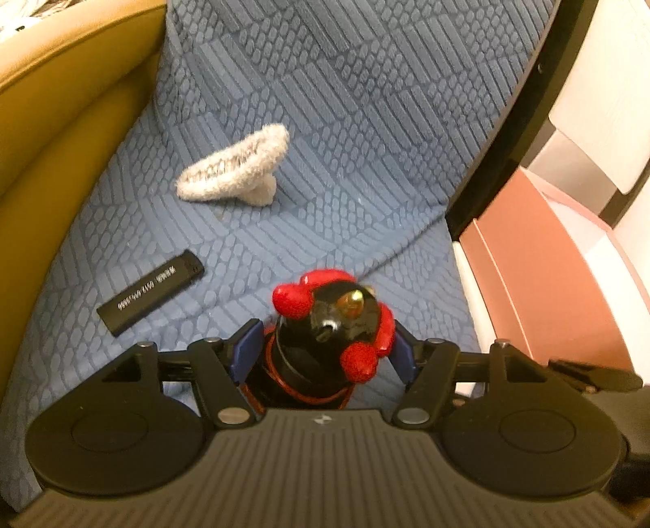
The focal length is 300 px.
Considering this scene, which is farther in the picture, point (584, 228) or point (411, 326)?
point (584, 228)

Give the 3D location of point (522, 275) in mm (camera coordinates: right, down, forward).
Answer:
(194, 15, 255)

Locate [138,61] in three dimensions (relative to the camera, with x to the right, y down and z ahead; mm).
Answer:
(-167, -177, 186)

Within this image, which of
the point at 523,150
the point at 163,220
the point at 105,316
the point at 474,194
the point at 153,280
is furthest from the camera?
the point at 474,194

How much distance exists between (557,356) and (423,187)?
235mm

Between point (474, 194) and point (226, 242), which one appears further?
point (474, 194)

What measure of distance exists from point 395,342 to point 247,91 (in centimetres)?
25.0

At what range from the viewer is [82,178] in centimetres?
17.8

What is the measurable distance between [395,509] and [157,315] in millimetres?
188

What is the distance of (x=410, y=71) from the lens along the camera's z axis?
24.4 cm

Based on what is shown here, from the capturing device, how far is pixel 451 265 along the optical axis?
314 mm

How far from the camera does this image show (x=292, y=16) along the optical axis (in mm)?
204

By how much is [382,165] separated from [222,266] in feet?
0.652

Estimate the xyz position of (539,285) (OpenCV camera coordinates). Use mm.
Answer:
(200, 24, 233)

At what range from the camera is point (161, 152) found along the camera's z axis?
244 millimetres

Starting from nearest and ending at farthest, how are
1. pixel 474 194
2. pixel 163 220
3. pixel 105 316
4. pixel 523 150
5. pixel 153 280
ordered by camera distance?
pixel 105 316 → pixel 153 280 → pixel 163 220 → pixel 523 150 → pixel 474 194

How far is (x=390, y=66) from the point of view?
239 millimetres

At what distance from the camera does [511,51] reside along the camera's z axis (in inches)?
8.23

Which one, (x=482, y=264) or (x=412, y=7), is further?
(x=482, y=264)

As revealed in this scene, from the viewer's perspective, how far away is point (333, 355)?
0.121 metres

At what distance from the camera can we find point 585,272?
0.606ft

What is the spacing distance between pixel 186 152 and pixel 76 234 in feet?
0.420
